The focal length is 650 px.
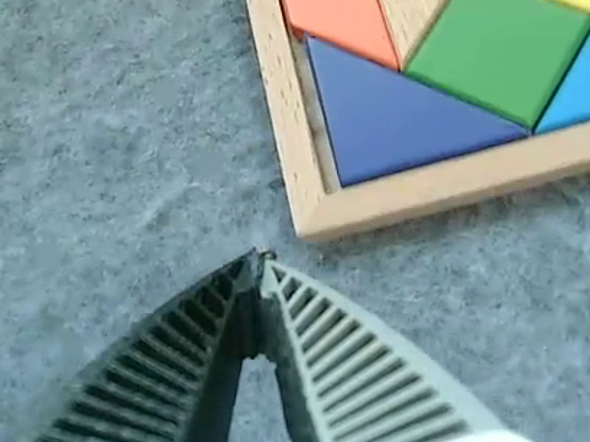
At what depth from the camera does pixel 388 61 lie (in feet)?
0.562

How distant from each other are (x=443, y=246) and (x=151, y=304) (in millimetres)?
78

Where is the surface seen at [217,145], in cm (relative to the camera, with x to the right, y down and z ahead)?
(-2.2, -2.2, 18.6)

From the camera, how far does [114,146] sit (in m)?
0.194

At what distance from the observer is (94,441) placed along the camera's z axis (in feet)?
0.277

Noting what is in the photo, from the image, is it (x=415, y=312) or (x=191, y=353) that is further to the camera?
(x=415, y=312)

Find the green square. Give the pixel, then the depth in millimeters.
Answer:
(502, 45), 165 millimeters

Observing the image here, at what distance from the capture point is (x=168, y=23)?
203 millimetres

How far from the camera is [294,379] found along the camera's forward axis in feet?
0.330

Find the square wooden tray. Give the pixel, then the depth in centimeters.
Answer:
[437, 194], 15.9 centimeters

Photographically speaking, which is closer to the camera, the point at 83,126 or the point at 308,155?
the point at 308,155

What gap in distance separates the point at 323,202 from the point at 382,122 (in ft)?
0.085

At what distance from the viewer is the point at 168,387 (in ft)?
0.313

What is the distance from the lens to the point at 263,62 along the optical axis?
0.592 ft

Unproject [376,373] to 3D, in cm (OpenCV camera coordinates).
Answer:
(1.2, 2.2, 9.5)

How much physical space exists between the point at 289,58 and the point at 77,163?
2.81 inches

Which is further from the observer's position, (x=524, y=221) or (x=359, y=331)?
(x=524, y=221)

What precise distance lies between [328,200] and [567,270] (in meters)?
0.058

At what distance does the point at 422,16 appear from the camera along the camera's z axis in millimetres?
173

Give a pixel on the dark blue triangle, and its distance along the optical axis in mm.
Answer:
[401,117], 166 mm
